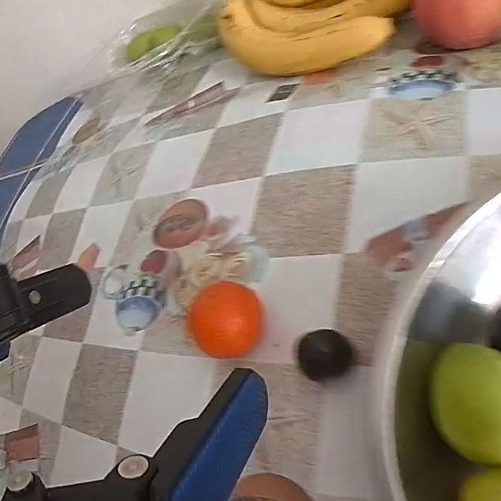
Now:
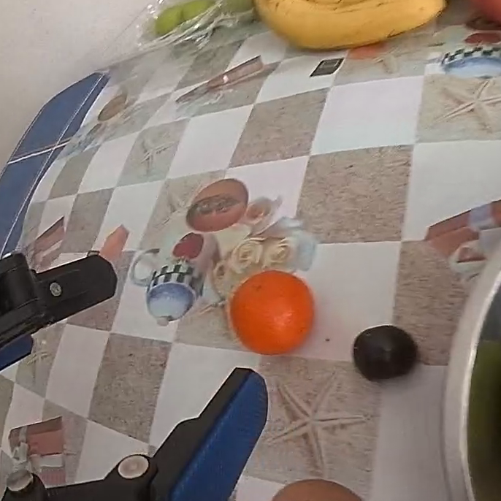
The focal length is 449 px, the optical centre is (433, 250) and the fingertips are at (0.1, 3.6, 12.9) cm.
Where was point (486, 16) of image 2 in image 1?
[432, 40]
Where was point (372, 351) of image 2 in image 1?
[313, 353]
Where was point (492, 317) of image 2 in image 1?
[418, 320]
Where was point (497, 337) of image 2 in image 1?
[423, 338]
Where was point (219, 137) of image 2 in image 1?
[183, 160]
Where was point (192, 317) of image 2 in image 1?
[157, 327]
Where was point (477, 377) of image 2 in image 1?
[404, 375]
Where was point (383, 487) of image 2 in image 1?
[325, 479]
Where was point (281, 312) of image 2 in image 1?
[232, 319]
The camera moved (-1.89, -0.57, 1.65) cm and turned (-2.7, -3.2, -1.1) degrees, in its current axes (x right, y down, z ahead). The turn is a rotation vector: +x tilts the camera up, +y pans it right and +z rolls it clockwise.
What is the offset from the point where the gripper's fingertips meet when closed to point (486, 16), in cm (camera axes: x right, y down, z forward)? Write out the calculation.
In image 1: (432, 40)
Lens distortion: too large to triangulate
Depth ≈ 29.1 cm
Right of the camera ≈ 3.8 cm
Down from the camera ≈ -16.9 cm
From the fingertips = (right, down, depth) − fingertips = (3.8, -16.9, 29.1) − (0.1, 3.6, 12.9) = (3.7, -20.5, 16.2) cm
Between the fingers? no
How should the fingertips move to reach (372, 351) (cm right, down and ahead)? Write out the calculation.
In image 1: (313, 353)
Lens distortion: too large to triangulate
Depth ≈ 17.4 cm
Right of the camera = (x − centre x) × depth / focal length = (372 − 433) × 17.4 / 449 = -2.4 cm
Down from the camera = (y − centre y) × depth / focal length = (351 − 250) × 17.4 / 449 = 3.9 cm
From the fingertips = (right, down, depth) − fingertips = (-2.4, 3.9, 17.4) − (0.1, 3.6, 12.9) = (-2.5, 0.3, 4.5) cm
Between the fingers? no
